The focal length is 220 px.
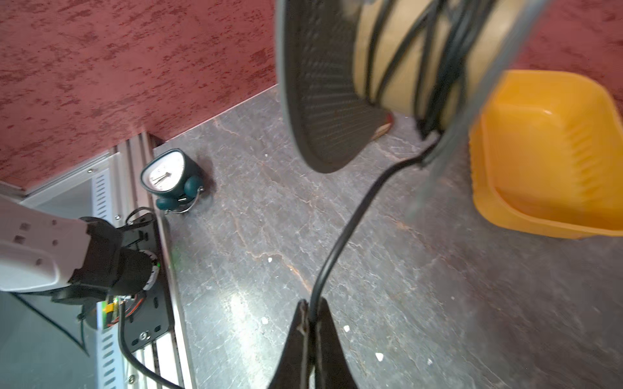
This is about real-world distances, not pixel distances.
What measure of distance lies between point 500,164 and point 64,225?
576mm

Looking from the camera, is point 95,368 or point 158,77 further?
point 158,77

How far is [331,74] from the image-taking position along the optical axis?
0.109 meters

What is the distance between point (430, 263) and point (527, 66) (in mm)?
419

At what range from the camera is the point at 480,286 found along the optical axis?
0.294 metres

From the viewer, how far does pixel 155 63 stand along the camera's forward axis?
1.389 feet

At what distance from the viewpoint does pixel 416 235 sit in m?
0.332

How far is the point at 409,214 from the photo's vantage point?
0.347 m

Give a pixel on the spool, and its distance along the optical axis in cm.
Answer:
(319, 83), 10.5 cm

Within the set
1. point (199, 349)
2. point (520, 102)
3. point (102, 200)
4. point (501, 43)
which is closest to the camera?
point (501, 43)

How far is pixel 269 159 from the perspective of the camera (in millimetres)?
429

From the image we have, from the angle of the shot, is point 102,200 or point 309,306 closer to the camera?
point 309,306

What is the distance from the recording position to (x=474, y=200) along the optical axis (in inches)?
12.95

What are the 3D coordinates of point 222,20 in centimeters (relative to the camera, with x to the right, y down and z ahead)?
(-16.5, -30.5, 42.4)

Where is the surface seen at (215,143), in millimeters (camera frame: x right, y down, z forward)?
(-197, -90, 466)

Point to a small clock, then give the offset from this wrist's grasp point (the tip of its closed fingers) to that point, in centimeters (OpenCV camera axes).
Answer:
[164, 177], offset (-24.8, -7.0, 28.8)

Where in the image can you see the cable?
(344, 237)

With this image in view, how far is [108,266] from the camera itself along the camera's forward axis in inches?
10.32

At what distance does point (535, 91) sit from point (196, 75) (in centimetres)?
63.5

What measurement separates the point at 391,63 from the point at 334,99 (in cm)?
3.1
